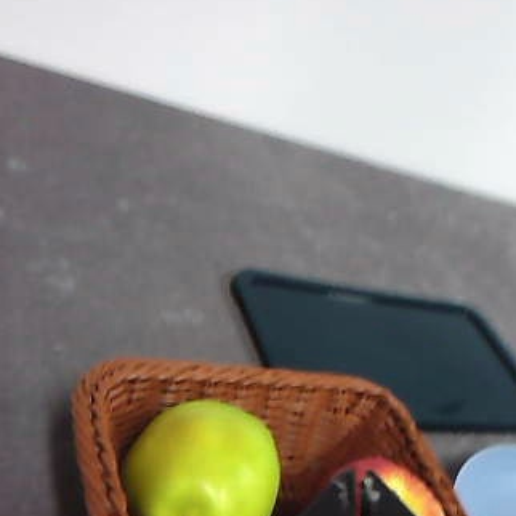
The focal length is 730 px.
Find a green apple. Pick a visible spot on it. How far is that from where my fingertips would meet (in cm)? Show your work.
Where the fingertips would meet: at (357, 495), depth ≈ 13.3 cm
Green apple: at (202, 467), depth ≈ 31.2 cm
Forward = object depth - fingertip depth = 31.2 - 13.3 = 17.9 cm
Right of the fingertips ≈ -6.7 cm
Down from the fingertips ≈ 2.4 cm
Total distance = sqrt(forward^2 + right^2 + down^2) = sqrt(17.9^2 + (-6.7)^2 + 2.4^2) = 19.3 cm
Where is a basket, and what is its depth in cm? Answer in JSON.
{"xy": [330, 420], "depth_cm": 43.8}
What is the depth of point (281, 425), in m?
0.422
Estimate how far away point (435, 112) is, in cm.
90.6
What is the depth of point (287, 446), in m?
0.431
